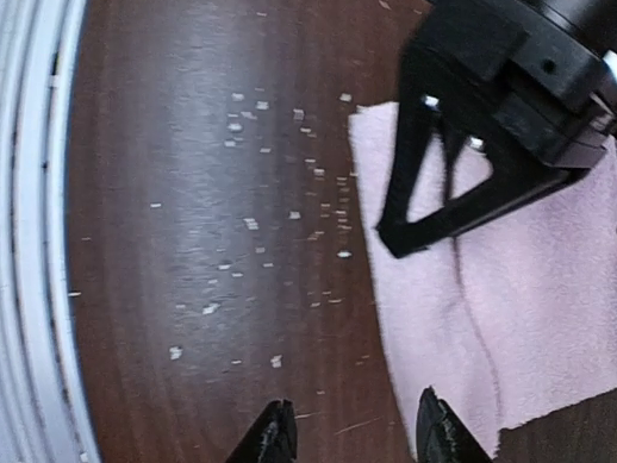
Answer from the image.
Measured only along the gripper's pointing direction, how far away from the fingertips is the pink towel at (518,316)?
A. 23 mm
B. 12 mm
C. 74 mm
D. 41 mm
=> C
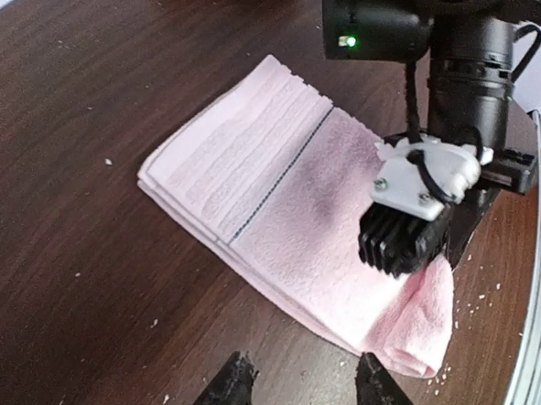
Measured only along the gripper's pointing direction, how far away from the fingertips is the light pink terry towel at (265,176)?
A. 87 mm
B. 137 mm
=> B
